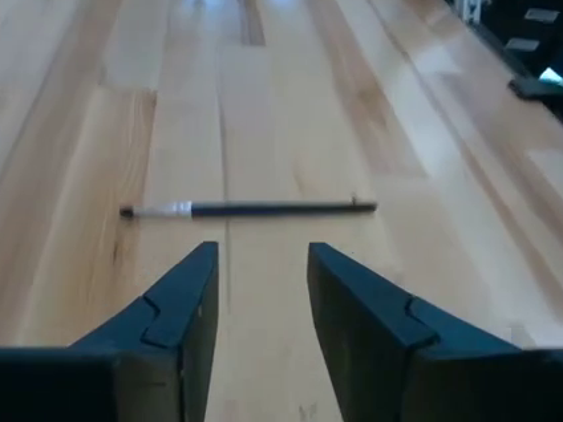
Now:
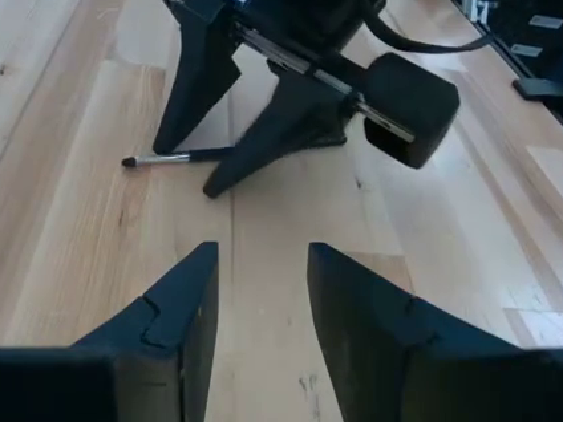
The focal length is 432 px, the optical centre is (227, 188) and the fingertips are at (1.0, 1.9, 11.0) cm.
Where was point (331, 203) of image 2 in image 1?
[327, 222]
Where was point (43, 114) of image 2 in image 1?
[35, 148]
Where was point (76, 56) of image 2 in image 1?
[68, 85]
